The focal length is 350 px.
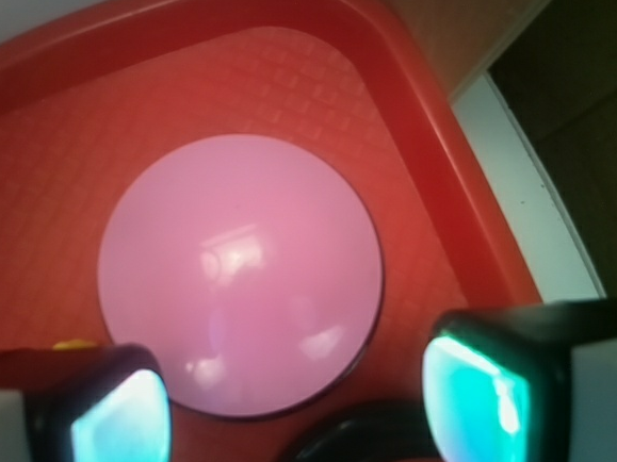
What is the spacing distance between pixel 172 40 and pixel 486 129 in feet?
0.438

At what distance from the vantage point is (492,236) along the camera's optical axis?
114 mm

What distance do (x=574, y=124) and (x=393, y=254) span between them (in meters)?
0.099

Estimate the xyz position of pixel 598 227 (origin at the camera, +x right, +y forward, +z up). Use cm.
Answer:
(12.6, 14.6, 0.2)

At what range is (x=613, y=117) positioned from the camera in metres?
0.130

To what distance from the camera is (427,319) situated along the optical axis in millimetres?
123

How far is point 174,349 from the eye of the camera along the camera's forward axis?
0.261 feet

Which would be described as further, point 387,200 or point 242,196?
point 387,200

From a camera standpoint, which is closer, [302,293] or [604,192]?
[302,293]

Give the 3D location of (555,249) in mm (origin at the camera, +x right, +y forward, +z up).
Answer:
(105, 145, -8)

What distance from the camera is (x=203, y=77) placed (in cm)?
13.1

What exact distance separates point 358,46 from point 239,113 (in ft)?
0.171

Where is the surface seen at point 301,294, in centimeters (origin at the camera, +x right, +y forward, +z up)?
(-0.2, 8.5, -1.5)

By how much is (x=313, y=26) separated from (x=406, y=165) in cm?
6.6

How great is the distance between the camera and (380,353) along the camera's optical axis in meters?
0.119

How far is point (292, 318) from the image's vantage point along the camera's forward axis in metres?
0.083

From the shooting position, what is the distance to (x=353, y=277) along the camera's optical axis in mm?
87

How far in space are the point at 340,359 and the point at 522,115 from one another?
0.144 meters

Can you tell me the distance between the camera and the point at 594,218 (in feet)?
0.479

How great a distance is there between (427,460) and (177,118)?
0.134 metres

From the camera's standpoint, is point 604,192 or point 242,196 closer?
point 242,196
